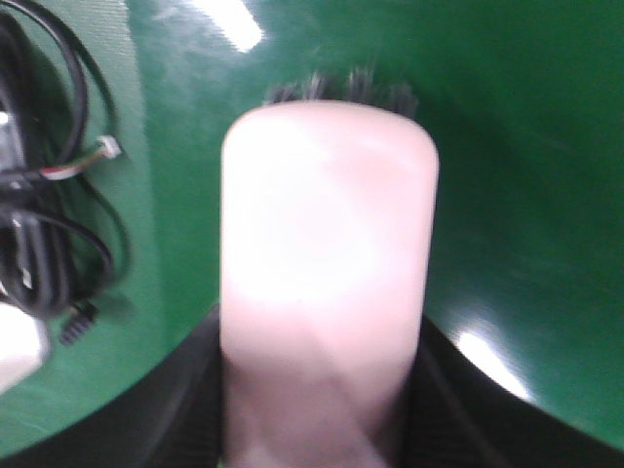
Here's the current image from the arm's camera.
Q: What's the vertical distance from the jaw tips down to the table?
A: 6.3cm
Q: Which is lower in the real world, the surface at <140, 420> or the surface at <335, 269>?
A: the surface at <335, 269>
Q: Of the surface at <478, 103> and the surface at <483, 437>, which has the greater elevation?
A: the surface at <483, 437>
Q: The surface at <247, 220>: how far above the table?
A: 7.5cm
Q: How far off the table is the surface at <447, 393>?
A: 9.4cm
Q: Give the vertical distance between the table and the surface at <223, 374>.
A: 8.1cm
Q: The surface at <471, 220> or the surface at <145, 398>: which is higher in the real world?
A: the surface at <145, 398>
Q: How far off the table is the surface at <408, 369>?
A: 7.8cm
